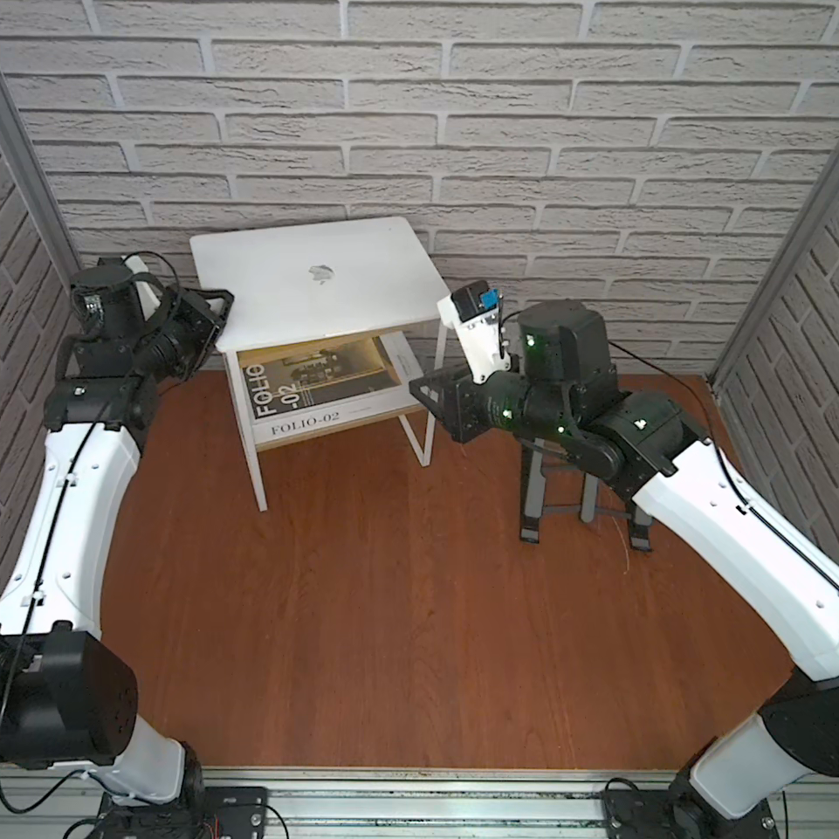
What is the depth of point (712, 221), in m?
1.018
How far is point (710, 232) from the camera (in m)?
1.034
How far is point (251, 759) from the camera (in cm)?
80.3
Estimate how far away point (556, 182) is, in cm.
96.6
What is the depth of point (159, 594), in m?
0.944
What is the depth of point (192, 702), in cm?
84.5
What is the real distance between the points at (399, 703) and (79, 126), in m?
0.920
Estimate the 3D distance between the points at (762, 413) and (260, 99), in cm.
99.2
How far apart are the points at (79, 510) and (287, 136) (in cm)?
65.4
